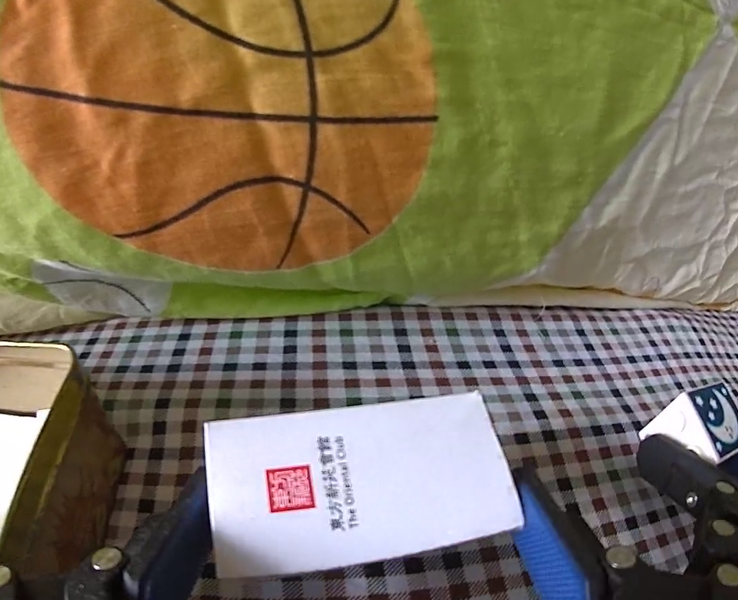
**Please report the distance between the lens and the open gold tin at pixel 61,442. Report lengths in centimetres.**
9.7 centimetres

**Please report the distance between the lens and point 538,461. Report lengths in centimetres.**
15.5 centimetres

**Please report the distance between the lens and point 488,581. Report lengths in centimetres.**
11.4 centimetres

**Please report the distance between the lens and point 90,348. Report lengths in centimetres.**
18.4 centimetres

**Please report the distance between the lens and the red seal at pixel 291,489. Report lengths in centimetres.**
8.7 centimetres

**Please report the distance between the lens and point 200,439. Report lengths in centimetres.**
15.1 centimetres

